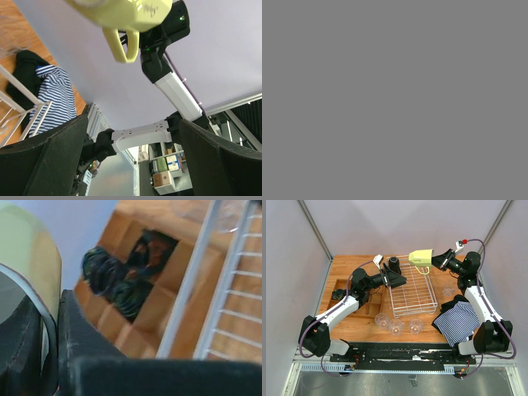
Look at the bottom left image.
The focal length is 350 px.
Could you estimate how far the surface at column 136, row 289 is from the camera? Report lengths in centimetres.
60.7 cm.
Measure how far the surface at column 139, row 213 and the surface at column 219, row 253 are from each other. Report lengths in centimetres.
31.5 cm.
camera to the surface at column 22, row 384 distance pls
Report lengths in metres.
0.067 m.
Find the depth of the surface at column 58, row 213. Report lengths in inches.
34.2 in.
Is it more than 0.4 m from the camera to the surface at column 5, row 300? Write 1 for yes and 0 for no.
0
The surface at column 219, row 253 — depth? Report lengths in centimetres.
50.9 cm.
